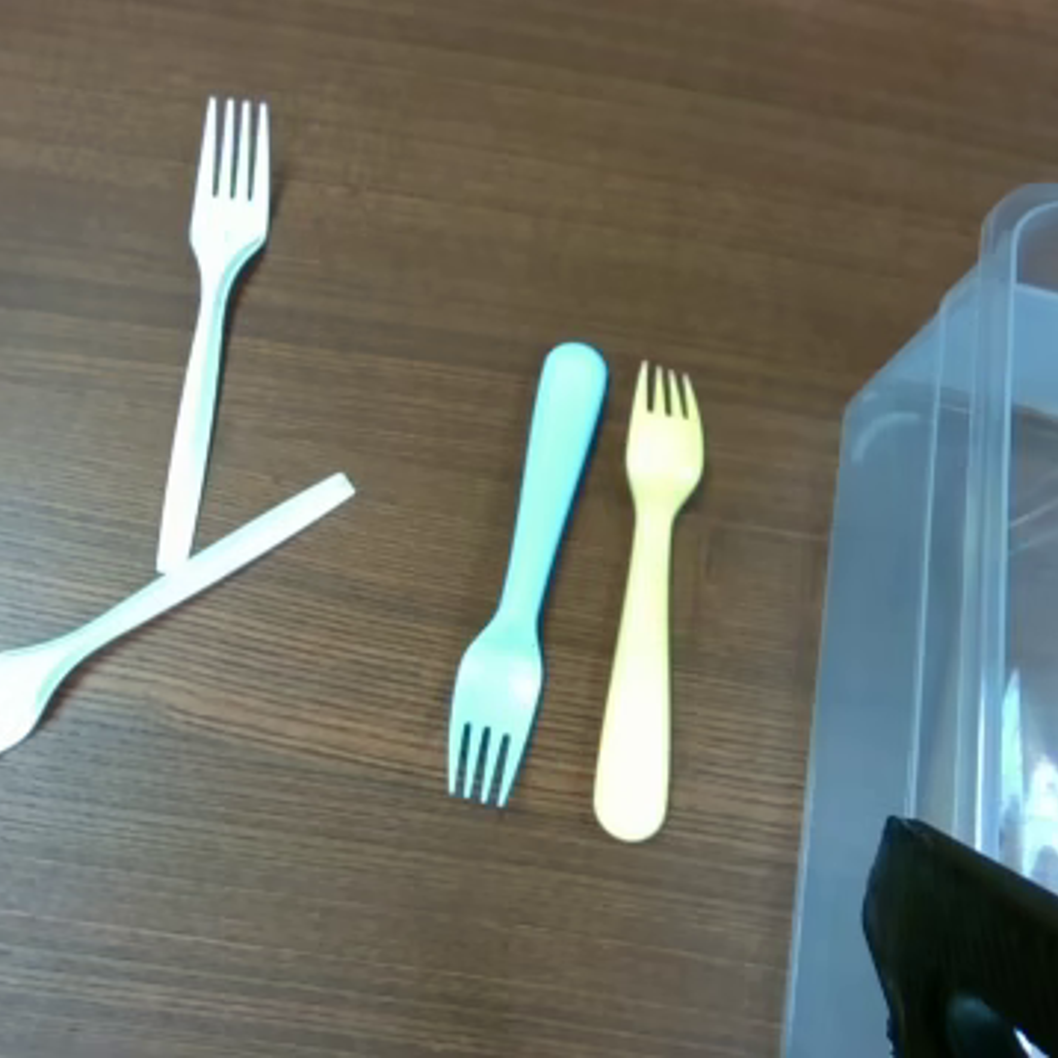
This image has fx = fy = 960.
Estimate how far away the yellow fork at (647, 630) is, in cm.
32.3
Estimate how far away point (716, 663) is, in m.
0.306
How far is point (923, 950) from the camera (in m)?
0.086
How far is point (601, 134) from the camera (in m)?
0.371
